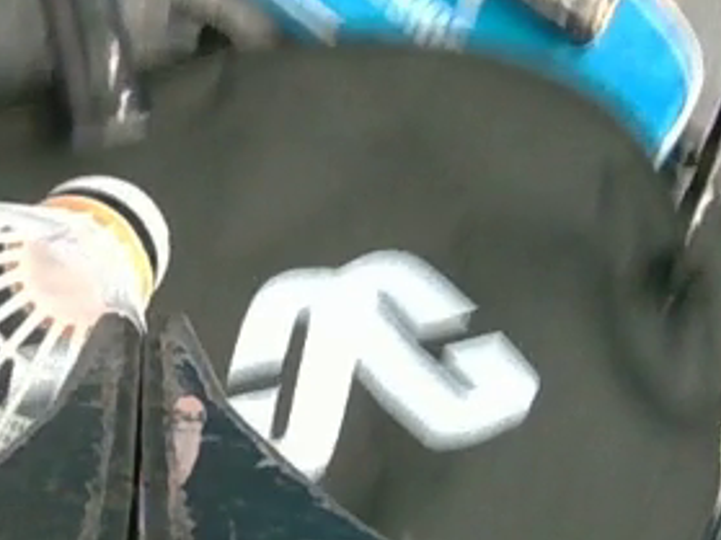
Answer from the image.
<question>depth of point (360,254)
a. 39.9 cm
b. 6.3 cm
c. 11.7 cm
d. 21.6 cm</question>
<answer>a</answer>
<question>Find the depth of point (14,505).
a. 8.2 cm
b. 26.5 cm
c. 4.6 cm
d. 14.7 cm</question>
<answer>a</answer>
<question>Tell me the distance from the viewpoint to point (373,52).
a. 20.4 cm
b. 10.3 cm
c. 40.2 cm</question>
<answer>c</answer>
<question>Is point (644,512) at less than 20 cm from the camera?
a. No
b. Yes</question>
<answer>a</answer>
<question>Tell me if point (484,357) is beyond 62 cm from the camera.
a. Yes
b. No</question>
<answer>b</answer>
